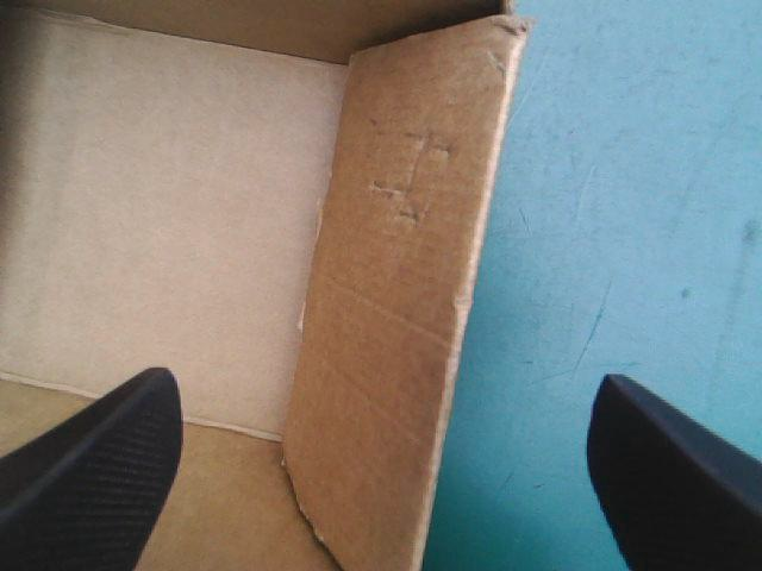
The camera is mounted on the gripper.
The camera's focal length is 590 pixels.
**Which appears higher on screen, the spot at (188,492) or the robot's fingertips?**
the robot's fingertips

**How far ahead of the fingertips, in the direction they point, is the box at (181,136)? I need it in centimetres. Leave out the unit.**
17.5

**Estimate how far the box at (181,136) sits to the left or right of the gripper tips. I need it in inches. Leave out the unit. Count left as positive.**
+3.7

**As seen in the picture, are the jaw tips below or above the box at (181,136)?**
below

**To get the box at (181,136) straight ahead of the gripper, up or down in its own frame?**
up

